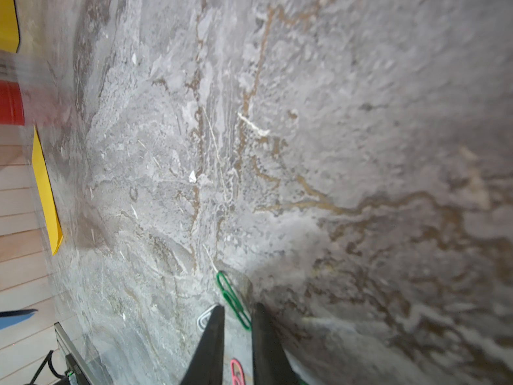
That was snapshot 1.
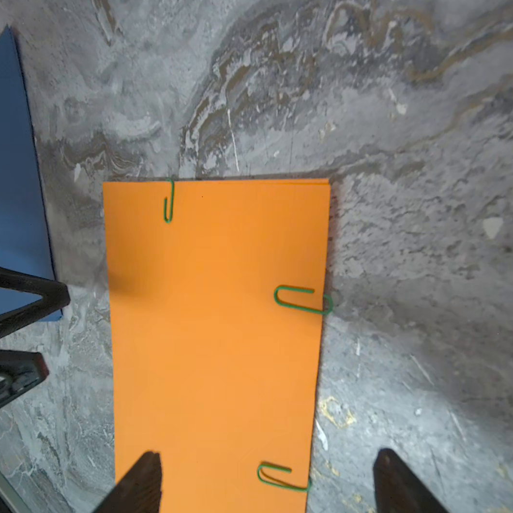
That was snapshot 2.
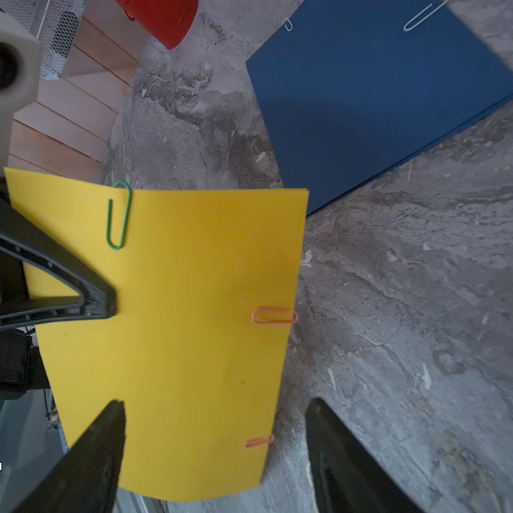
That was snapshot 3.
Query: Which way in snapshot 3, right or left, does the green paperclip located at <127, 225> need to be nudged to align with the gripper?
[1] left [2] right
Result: 2
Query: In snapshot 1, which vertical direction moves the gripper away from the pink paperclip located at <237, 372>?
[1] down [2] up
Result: 2
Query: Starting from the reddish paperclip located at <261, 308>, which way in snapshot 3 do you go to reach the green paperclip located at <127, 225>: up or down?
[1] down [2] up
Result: 2
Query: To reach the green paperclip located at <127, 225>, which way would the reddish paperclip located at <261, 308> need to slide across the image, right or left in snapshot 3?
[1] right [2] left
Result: 2
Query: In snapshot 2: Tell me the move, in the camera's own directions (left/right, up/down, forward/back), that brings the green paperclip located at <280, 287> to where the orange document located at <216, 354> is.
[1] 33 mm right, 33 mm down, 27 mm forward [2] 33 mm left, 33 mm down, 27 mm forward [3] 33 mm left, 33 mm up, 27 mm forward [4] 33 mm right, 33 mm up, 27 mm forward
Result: 2
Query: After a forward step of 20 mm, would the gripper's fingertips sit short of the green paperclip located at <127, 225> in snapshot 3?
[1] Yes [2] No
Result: 1
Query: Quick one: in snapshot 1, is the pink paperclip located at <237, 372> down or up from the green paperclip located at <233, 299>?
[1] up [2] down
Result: 2
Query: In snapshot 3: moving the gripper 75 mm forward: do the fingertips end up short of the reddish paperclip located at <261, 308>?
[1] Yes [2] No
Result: 2
